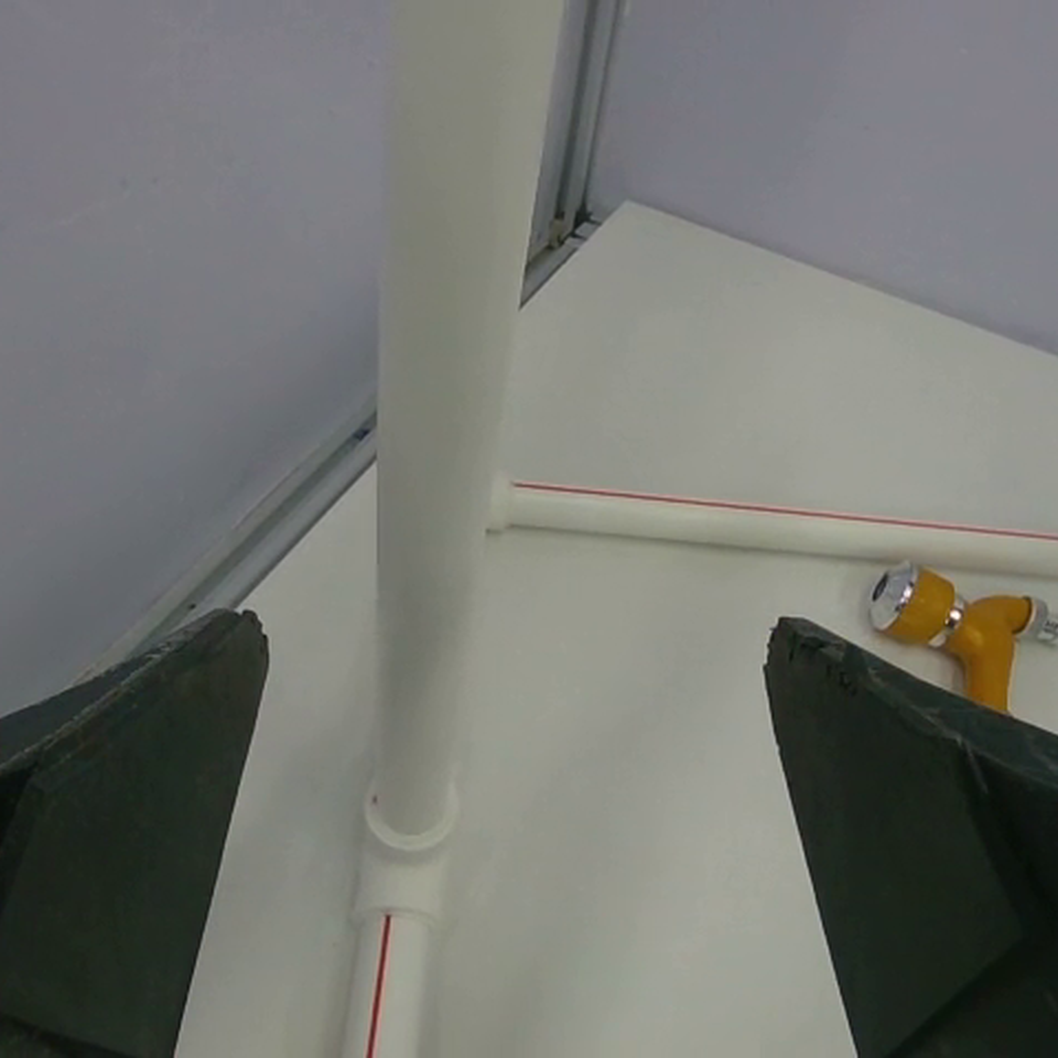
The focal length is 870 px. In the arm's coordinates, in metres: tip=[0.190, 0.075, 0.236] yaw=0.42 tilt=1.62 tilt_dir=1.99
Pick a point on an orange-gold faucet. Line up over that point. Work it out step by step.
Orange-gold faucet: pixel (915, 607)
Going straight down, the gripper lands at: (448, 997)
Error right in the picture ≈ 0.220 m
Error up in the picture ≈ 0.170 m
Picture right, in the arm's axes = (cos(yaw), sin(yaw)) = (cos(0.42), sin(0.42)) = (0.913, 0.408)
Picture up, in the arm's axes = (-sin(yaw), cos(yaw)) = (-0.408, 0.913)
Move = error right × picture right + error up × picture up = 0.220 × (0.913, 0.408) + 0.170 × (-0.408, 0.913) = (0.132, 0.245) m
Target = tip + move = (0.190, 0.075) + (0.132, 0.245) = (0.322, 0.320) m
Length of the move = √(0.132² + 0.245²) = 0.278 m
Lined up before the move (within 0.02 m)? 0.278 ≥ 0.02, so no
